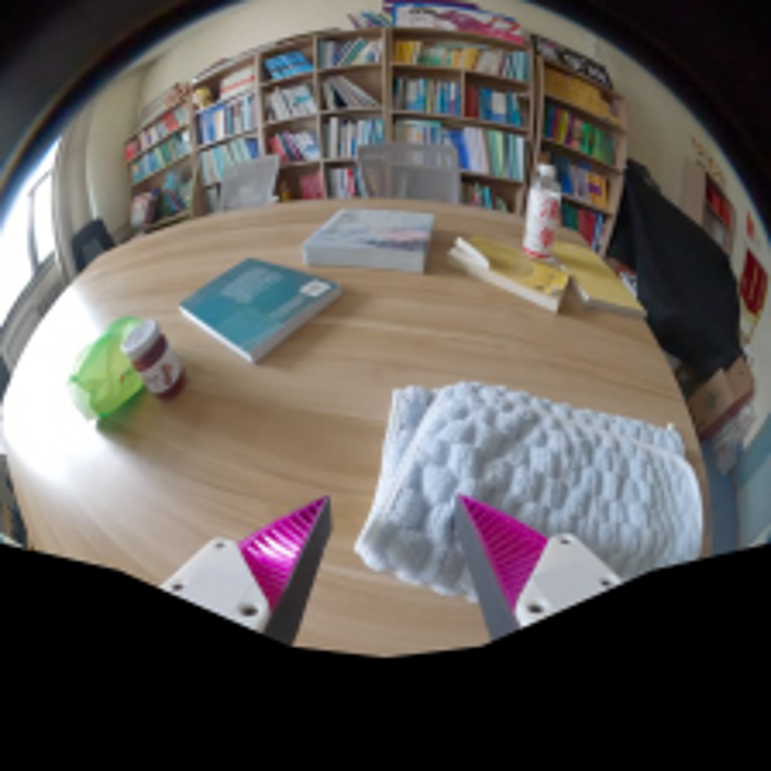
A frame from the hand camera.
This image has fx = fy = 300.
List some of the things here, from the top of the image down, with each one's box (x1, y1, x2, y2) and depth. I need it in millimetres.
1. grey chair: [358, 141, 461, 203], 1042 mm
2. grey chair: [217, 155, 279, 210], 1454 mm
3. white red bottle: [523, 165, 561, 262], 441 mm
4. yellow book: [589, 172, 609, 207], 1136 mm
5. thick white book: [303, 210, 434, 272], 478 mm
6. yellow book: [447, 237, 568, 313], 467 mm
7. yellow book: [554, 241, 644, 317], 486 mm
8. teal book: [179, 258, 341, 361], 390 mm
9. brown jar: [120, 320, 186, 399], 248 mm
10. light blue towel: [355, 382, 702, 599], 189 mm

